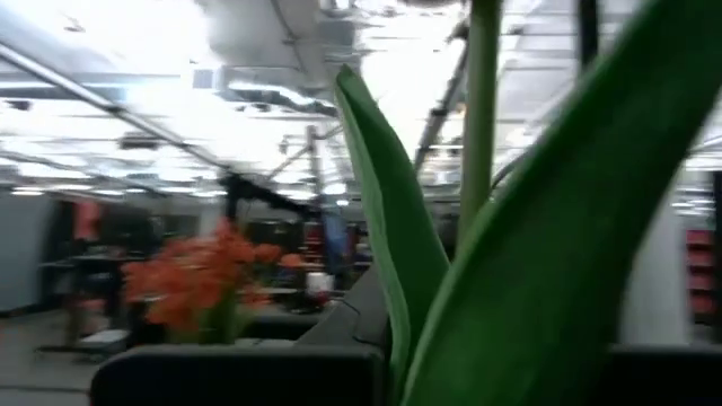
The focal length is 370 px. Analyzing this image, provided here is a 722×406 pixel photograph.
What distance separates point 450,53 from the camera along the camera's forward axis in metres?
2.734

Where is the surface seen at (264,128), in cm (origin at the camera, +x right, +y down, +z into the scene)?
(-101.8, -80.1, 372.8)

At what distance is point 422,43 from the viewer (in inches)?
105.35

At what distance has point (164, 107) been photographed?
137.18 inches

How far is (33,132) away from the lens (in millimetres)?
3933

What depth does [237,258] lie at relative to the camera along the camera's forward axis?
429 millimetres

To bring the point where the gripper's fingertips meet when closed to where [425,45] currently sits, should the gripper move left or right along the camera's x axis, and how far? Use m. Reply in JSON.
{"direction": "right", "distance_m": 0.444}

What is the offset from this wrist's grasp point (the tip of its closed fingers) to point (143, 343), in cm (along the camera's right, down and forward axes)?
(-81.7, 48.2, 121.5)

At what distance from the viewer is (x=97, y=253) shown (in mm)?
3582

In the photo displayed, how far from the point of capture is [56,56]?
2.784 metres

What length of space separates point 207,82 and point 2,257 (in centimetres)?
366.0

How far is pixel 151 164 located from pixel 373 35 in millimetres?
2996

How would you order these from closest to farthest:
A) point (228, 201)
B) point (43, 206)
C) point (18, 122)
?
point (228, 201), point (18, 122), point (43, 206)

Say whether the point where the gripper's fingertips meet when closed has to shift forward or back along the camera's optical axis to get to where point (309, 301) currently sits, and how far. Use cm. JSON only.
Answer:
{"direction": "forward", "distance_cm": 94.9}

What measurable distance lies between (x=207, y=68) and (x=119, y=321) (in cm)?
299.1

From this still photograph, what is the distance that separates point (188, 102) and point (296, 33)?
4.572ft

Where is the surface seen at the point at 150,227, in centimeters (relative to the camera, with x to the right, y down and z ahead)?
(-233.4, 22.8, 396.7)

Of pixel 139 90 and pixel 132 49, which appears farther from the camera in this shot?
pixel 139 90

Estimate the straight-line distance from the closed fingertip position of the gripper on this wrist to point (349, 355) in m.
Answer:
0.075

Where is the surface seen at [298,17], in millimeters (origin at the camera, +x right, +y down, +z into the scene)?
(-459, -1317, 2533)

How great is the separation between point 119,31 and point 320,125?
177.9cm

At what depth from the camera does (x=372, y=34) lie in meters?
2.629

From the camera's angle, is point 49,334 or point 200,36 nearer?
point 200,36

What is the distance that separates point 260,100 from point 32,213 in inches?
144.21

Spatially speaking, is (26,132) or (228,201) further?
(26,132)

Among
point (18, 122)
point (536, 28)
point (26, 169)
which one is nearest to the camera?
point (536, 28)

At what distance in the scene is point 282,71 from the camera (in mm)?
3055
